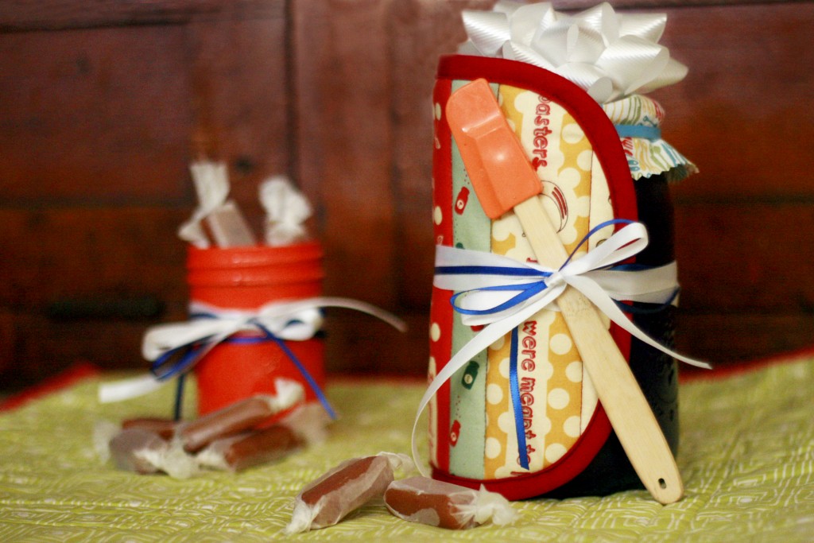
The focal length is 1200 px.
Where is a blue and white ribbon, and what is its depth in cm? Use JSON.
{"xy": [223, 328], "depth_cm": 65.5}
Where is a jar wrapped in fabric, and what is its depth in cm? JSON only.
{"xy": [546, 345], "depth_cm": 53.1}
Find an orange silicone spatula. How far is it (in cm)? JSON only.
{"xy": [579, 313], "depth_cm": 52.6}
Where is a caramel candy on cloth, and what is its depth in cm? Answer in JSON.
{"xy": [446, 503], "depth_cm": 50.7}
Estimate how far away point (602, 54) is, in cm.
53.2
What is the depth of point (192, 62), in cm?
82.8
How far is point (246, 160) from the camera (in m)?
0.833
